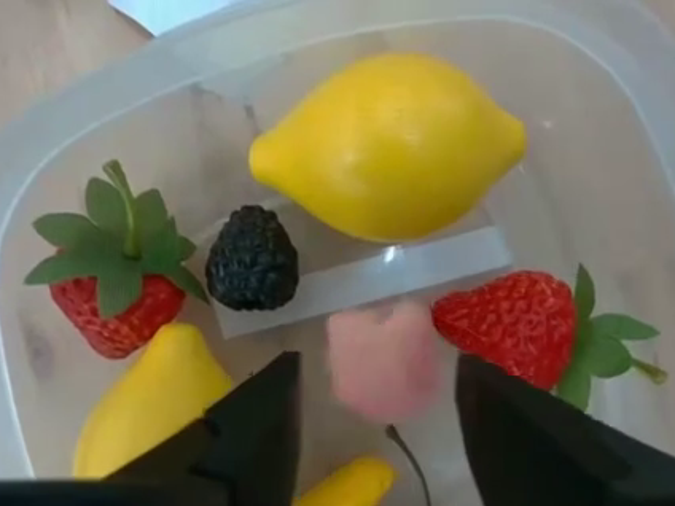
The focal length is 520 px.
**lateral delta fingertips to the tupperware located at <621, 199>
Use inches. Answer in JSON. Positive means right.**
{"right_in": 3.8}

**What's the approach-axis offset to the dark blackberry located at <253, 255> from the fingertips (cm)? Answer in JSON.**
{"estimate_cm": 2.9}

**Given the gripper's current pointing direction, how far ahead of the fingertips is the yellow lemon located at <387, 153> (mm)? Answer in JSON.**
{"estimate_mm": 27}

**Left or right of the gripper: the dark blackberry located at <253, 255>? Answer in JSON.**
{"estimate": "left"}

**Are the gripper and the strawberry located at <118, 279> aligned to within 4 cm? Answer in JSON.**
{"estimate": false}

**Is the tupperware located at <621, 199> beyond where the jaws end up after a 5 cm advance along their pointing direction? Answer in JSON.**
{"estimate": true}

